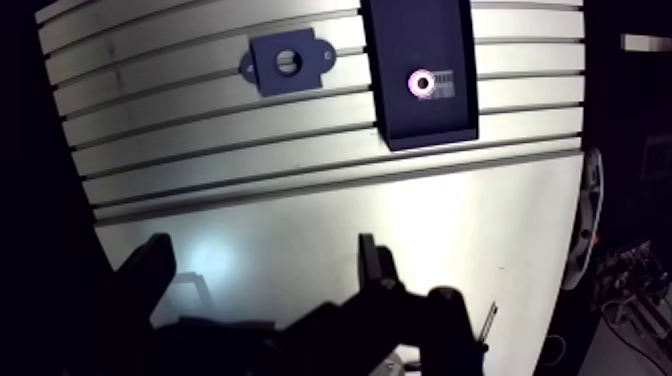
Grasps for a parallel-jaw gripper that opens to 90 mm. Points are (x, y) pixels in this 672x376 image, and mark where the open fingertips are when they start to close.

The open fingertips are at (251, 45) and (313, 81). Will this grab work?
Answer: No

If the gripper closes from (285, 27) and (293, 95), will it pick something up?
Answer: Yes

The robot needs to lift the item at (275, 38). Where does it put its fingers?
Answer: [[281, 27], [293, 96]]

